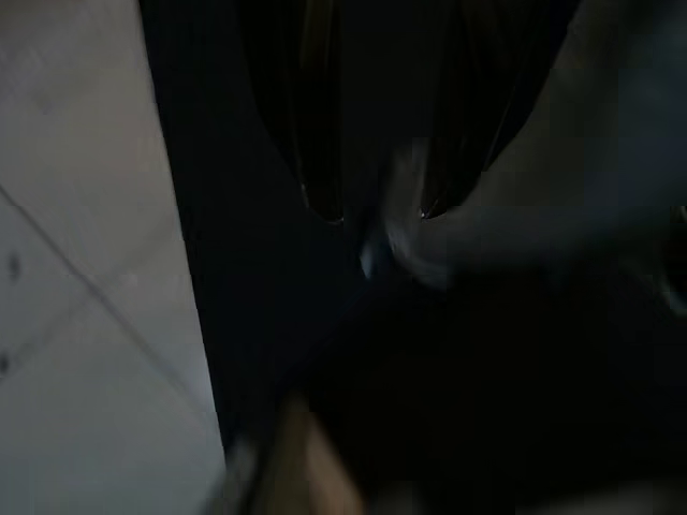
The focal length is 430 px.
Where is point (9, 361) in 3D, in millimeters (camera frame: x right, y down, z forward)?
(-506, 146, 632)

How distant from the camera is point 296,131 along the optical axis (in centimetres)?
7.8

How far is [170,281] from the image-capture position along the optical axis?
650 mm

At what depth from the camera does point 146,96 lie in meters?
0.66

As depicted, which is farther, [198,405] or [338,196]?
[198,405]

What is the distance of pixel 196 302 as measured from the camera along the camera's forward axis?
0.65 meters

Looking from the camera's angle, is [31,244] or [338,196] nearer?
[338,196]

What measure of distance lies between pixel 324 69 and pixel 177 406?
26.40 inches

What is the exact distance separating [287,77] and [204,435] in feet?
2.20

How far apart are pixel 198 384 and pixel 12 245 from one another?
35.6cm

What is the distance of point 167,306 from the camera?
64.8 cm

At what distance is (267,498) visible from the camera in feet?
0.90

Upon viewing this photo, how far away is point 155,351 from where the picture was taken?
25.34 inches

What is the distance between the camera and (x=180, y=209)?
2.148 ft

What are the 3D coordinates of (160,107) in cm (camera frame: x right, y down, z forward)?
(-28.7, -24.4, 65.7)

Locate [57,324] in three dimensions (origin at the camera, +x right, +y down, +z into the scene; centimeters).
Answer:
(-43.7, 9.2, 63.9)

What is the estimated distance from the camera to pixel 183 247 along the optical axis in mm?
652

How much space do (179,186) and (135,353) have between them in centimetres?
26.5

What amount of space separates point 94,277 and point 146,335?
0.12 meters

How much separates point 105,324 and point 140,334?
0.179ft
